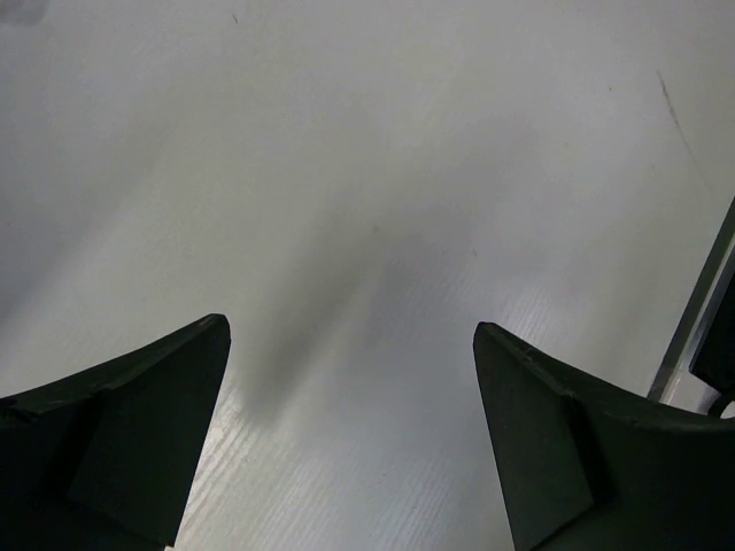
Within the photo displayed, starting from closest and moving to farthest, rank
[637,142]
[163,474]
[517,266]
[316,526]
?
[163,474] < [316,526] < [517,266] < [637,142]

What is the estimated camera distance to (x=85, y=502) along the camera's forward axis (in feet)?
0.247

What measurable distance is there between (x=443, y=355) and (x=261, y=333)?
10.5 centimetres

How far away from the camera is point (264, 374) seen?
24.8 cm

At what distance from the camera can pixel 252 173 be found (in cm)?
26.6

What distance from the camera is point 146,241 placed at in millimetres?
252

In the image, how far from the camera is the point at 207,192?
261 millimetres

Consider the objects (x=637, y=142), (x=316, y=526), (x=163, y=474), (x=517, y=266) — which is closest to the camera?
(x=163, y=474)

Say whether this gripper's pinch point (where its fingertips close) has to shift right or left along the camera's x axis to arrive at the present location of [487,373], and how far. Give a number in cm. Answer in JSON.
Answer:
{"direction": "right", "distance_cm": 4.2}

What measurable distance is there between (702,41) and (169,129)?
0.372m

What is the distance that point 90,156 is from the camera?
0.840 feet

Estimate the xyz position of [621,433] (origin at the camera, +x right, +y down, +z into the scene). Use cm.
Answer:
(3.7, 2.2, 6.4)

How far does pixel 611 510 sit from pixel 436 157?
0.241 meters

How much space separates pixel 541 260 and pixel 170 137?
23.5 cm

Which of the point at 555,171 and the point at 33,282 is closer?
the point at 33,282

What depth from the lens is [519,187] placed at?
285 mm

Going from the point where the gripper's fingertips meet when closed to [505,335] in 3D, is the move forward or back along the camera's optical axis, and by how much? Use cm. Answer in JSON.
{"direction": "back", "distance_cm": 2.3}

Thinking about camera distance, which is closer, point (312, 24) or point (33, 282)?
point (33, 282)

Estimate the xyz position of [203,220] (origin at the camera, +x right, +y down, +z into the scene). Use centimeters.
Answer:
(-9.4, -3.4, 25.8)

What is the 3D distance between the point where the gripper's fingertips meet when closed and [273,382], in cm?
11.5

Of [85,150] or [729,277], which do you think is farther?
[729,277]

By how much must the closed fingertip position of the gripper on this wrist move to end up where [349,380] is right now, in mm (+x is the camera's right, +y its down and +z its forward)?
(-4, 40, 103)

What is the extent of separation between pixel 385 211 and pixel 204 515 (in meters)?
0.193

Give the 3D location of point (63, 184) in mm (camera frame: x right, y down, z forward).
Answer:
(-171, -54, 252)

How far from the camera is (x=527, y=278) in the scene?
0.904 ft

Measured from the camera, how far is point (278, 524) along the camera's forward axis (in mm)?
236

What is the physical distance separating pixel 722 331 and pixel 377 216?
0.746 feet
